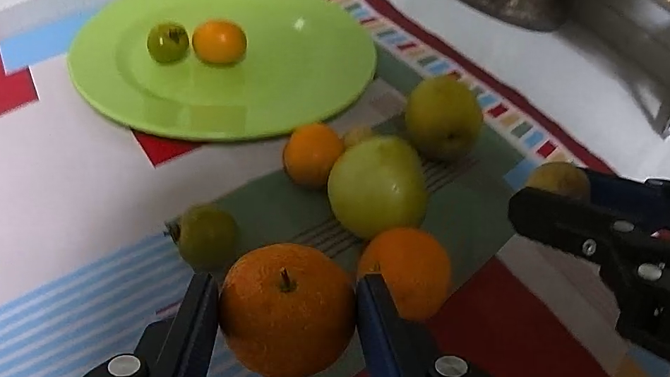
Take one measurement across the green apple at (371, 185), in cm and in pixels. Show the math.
True span ~ 4.5 cm
Edge pixels: (327, 197), (424, 173)
Span in the image = sqrt((424 - 327)**2 + (197 - 173)**2) = 100 px
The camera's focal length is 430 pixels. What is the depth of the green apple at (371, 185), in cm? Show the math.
Depth = focal length * true span / span in the image = 430 * 4.5 / 100 = 19.4 cm
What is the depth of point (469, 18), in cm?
43.1
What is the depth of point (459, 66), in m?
0.348
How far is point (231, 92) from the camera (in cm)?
27.9
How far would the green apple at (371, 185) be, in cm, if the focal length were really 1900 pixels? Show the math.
Depth = focal length * true span / span in the image = 1900 * 4.5 / 100 = 85.5 cm
